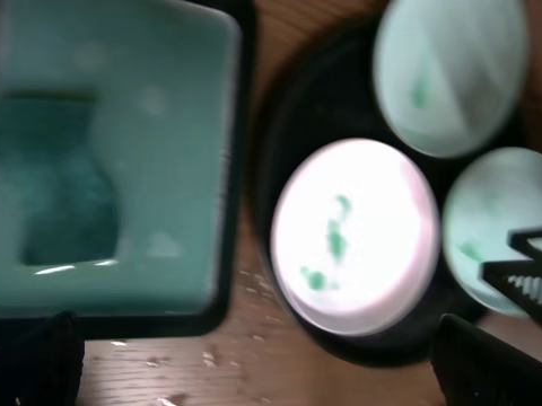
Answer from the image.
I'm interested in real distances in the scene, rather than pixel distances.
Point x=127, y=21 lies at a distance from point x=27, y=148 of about 11.9 cm.
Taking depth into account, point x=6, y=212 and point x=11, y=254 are 3.0 cm apart.
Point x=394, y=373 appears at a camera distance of 40.3 cm.
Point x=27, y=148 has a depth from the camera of 25.2 cm.
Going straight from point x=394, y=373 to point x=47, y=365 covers 40.3 cm.
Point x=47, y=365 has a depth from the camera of 7.8 cm.
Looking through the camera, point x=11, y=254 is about 25.2 cm away.
